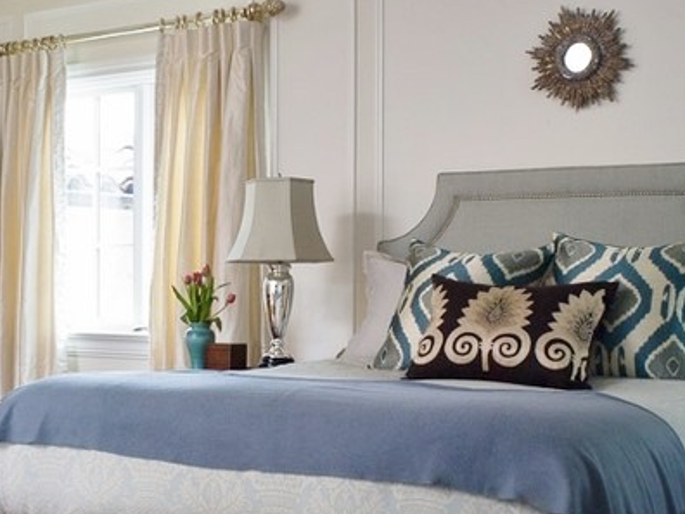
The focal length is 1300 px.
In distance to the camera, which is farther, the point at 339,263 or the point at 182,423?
the point at 339,263

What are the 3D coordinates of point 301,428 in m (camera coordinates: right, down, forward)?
(-0.09, 0.38, 2.90)

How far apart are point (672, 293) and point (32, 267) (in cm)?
317

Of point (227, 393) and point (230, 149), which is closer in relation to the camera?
point (227, 393)

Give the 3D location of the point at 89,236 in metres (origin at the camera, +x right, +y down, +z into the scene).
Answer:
(-1.20, -0.10, 6.09)

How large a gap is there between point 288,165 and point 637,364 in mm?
1989

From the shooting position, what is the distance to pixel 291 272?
527 cm

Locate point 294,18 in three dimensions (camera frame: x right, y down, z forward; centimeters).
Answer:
(-20, -97, 539)

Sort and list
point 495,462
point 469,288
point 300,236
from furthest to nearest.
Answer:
point 300,236, point 469,288, point 495,462

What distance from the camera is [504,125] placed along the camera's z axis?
4.90 meters

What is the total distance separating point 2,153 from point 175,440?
11.3ft

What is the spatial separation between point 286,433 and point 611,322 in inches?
54.1

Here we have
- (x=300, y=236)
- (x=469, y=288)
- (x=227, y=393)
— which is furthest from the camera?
(x=300, y=236)

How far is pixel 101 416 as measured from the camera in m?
3.18

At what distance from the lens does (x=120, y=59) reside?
19.3ft

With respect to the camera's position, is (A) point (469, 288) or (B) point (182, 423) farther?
(A) point (469, 288)

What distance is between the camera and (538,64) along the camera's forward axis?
15.9 feet

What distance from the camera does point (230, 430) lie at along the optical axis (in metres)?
2.98

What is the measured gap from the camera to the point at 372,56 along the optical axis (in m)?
5.19

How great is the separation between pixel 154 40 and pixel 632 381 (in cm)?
290

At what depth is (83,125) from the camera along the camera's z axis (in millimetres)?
6120

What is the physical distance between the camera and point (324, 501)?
2.81m

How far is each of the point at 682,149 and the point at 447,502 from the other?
7.55ft
